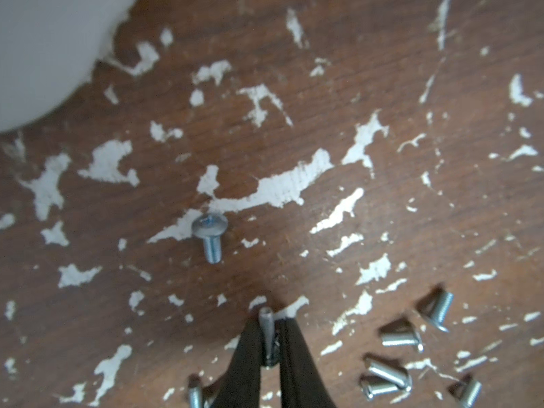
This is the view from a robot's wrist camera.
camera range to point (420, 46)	2.9 inches
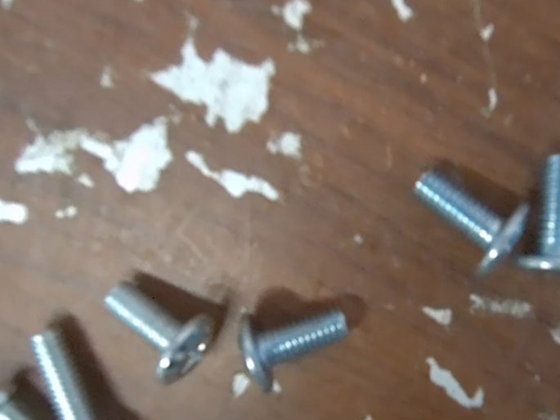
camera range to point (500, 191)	3.1 inches
